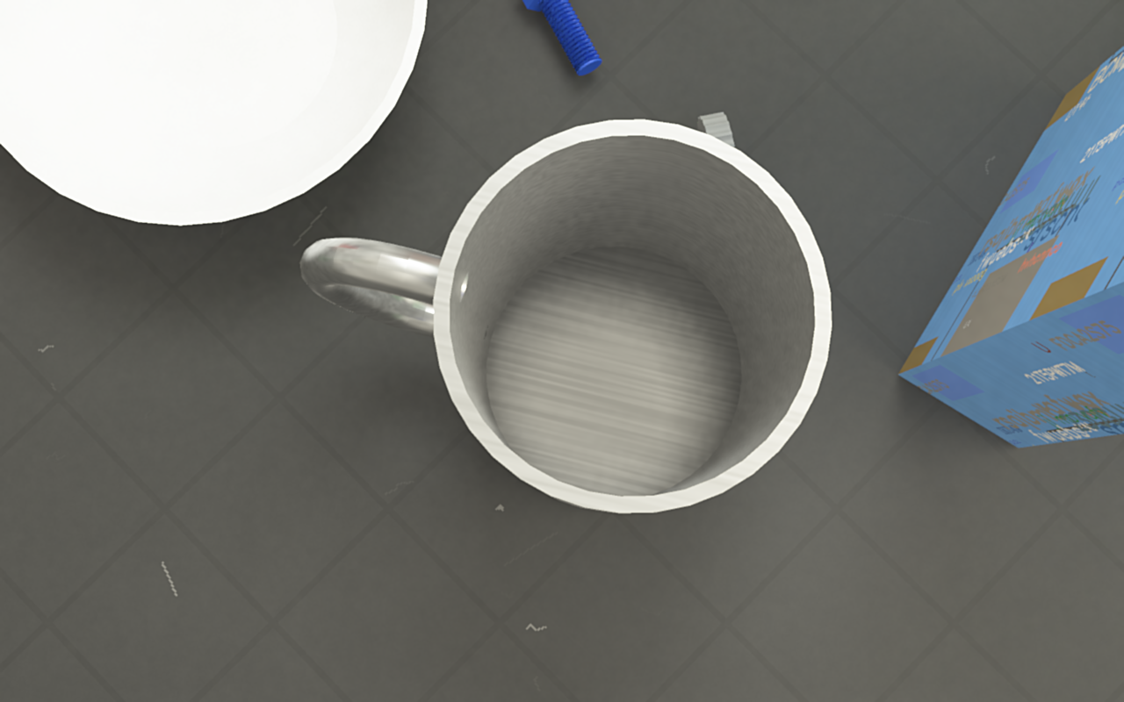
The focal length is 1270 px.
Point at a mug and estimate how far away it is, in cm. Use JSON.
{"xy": [613, 313], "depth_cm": 34.2}
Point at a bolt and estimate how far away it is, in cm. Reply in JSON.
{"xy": [568, 33], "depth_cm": 34.6}
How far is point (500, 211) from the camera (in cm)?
25.4
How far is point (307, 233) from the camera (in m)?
0.35
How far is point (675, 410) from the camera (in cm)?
33.9
